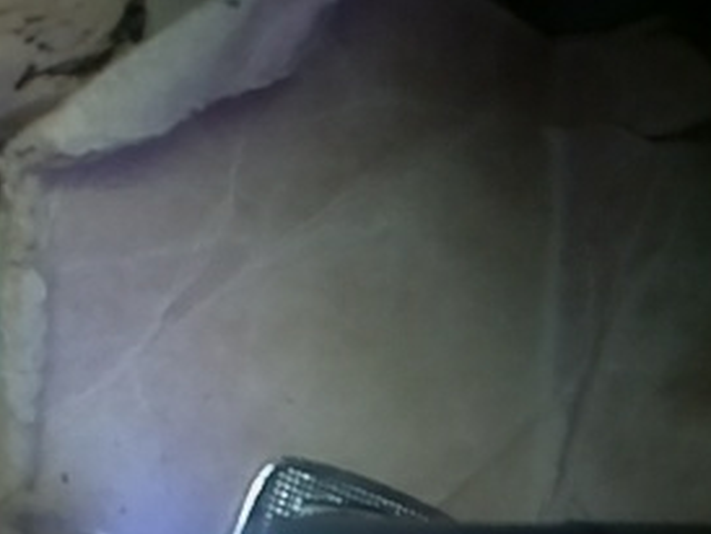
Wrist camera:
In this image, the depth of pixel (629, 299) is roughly 0.088 meters.
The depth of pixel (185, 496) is 0.071 meters.
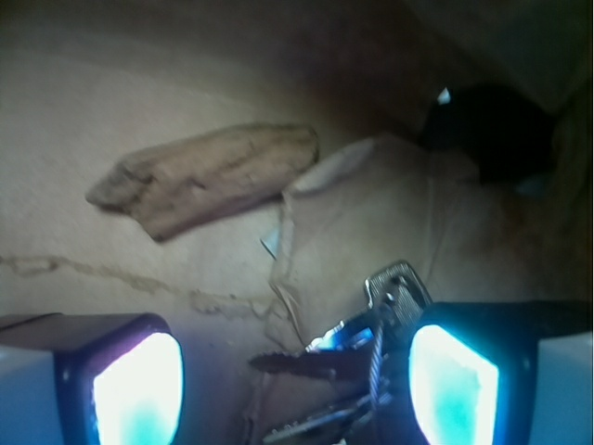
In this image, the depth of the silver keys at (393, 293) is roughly 0.100 meters.
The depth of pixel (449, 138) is 0.101 meters.
